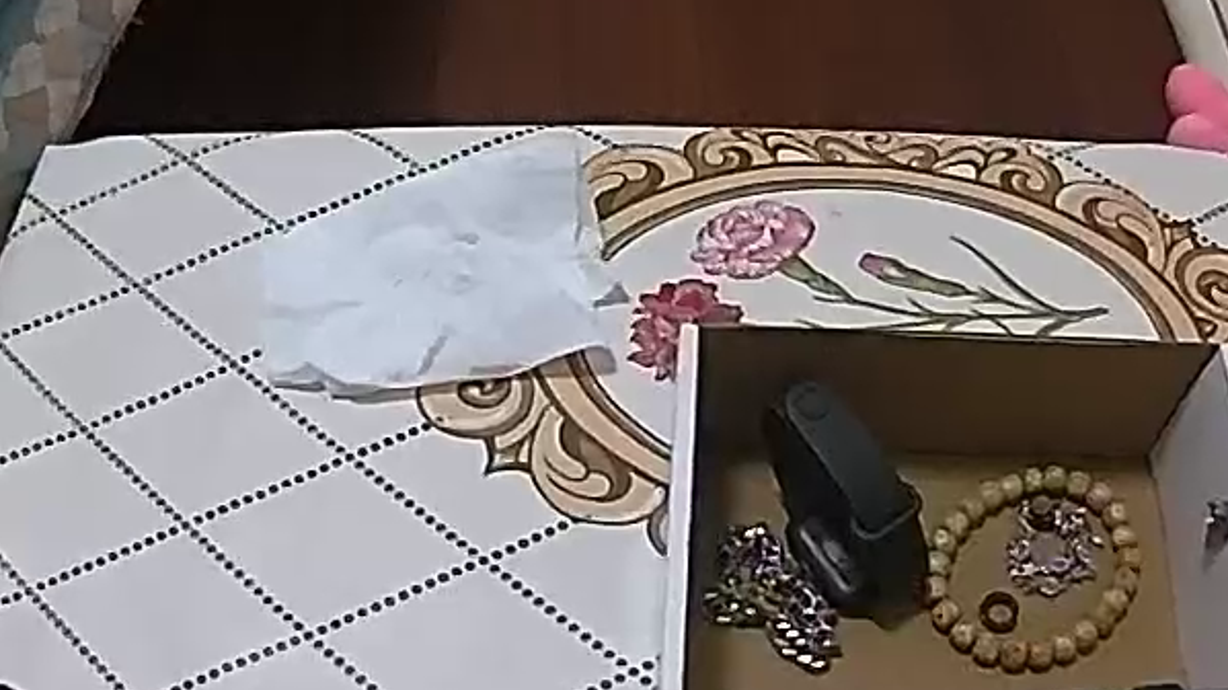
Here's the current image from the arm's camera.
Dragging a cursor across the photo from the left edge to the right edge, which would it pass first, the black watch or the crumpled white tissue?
the crumpled white tissue
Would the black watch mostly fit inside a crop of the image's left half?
no
